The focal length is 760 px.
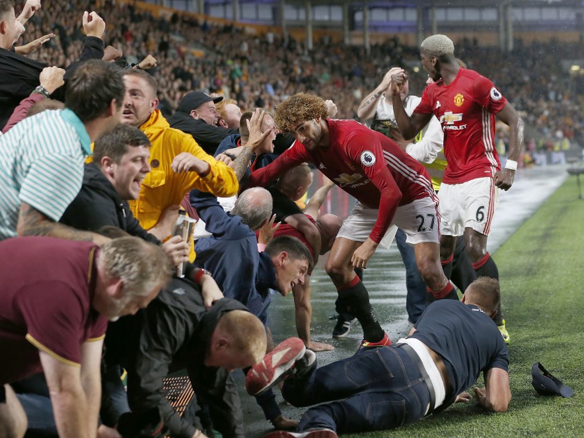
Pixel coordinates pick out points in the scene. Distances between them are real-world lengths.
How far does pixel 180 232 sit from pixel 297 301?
5.86ft

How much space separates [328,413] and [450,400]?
0.76 meters

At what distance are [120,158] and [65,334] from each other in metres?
1.23

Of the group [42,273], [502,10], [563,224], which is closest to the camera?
[42,273]

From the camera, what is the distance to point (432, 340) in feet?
14.0

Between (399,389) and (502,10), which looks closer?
(399,389)

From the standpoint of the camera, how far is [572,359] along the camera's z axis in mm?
5288

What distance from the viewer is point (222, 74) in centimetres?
2730

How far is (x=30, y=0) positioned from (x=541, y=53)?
49.5 metres

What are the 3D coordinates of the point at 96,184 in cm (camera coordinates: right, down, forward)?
(-91, -16, 354)

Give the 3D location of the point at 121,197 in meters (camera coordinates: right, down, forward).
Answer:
(-0.85, -0.10, 3.77)

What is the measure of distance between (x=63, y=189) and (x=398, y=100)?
405 cm

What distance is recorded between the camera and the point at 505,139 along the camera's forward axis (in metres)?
41.0

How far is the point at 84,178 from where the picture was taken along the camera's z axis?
11.6ft

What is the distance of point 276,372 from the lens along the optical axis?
12.5 ft

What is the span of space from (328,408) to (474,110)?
132 inches

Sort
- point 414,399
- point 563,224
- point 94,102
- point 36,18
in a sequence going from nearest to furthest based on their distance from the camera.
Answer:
point 94,102 → point 414,399 → point 563,224 → point 36,18

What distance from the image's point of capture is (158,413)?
3.32m

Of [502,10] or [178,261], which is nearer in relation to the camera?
[178,261]

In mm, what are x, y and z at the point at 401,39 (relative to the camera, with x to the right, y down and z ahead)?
(6796, -11130, 47326)

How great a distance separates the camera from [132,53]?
22.0 metres

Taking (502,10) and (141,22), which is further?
(502,10)

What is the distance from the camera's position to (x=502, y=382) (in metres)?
4.34
